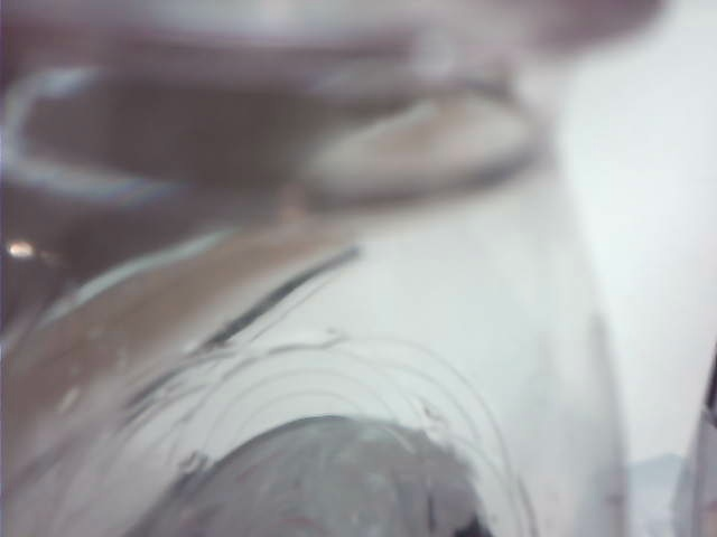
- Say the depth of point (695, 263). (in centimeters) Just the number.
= 30.7
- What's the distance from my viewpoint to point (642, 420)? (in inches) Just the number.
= 9.4
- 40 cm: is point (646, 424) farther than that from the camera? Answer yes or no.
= No.
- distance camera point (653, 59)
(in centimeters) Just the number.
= 53.4
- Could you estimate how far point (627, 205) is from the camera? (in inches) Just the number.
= 14.3
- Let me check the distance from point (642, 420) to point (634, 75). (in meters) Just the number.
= 0.410
